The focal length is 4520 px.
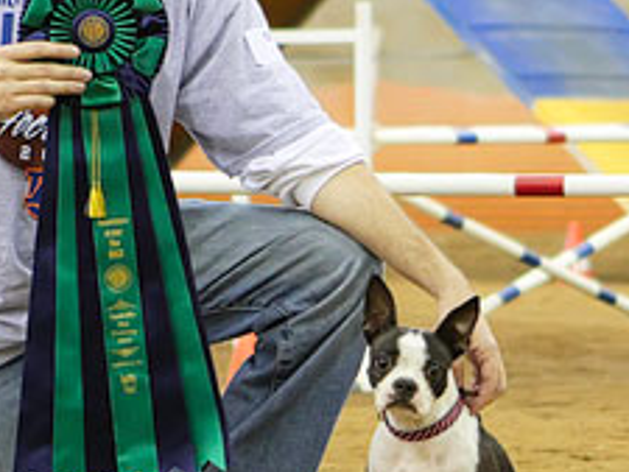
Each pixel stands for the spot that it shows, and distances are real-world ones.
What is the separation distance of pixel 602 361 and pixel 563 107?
4.56 ft

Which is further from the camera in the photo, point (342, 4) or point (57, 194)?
point (342, 4)

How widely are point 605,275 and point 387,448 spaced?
18.9 metres

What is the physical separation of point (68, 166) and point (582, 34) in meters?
12.6

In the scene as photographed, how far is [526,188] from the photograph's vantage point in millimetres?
8639

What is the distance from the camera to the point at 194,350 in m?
7.34

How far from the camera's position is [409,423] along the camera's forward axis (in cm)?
721

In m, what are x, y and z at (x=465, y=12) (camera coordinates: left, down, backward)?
(-0.61, -0.91, -18.39)

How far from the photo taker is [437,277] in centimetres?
734

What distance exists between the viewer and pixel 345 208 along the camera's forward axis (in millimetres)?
7567

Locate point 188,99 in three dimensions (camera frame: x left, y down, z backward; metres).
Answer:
(0.22, -0.24, -7.76)

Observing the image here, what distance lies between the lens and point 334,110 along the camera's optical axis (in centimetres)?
3032

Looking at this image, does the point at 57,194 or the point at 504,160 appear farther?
the point at 504,160

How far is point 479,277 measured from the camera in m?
24.4

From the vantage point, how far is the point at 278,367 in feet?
24.8

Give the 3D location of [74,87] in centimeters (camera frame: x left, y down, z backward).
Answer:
(37, -23, -693)

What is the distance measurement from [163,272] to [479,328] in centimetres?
53

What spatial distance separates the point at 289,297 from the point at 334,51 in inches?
971

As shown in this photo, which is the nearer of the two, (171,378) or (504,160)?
(171,378)

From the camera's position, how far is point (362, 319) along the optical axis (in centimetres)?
752

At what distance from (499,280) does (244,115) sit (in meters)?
16.3
